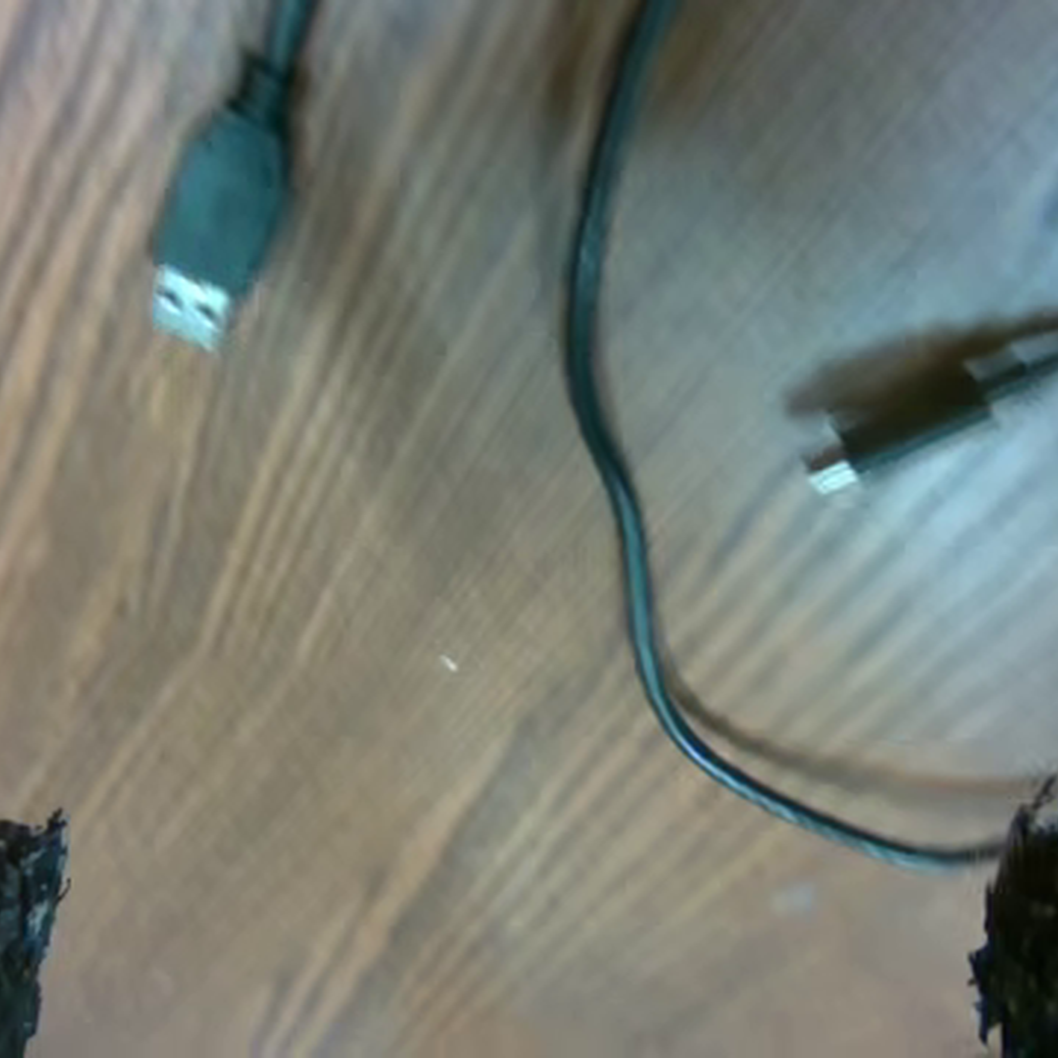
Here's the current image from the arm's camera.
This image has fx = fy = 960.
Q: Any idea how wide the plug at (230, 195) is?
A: 1.7 centimeters.
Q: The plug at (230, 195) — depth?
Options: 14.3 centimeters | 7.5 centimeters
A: 14.3 centimeters
